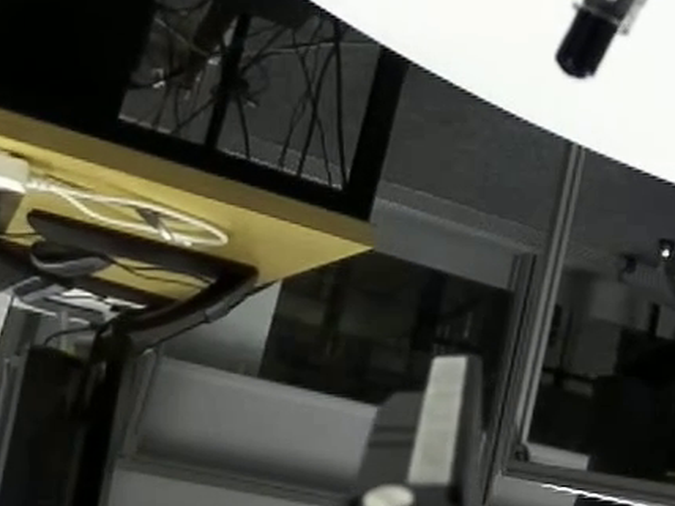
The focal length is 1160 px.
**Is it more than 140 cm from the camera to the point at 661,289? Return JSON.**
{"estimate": true}

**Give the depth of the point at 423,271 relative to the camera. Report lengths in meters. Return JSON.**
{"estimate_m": 3.709}

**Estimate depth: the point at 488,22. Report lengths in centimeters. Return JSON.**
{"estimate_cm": 51.6}

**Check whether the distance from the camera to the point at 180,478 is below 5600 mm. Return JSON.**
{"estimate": true}

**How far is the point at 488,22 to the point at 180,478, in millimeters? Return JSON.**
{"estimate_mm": 3140}

